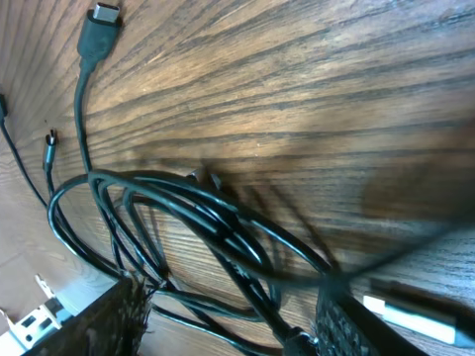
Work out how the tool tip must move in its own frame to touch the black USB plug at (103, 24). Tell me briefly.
Move 0.052m to the left, 0.074m up and 0.066m forward.
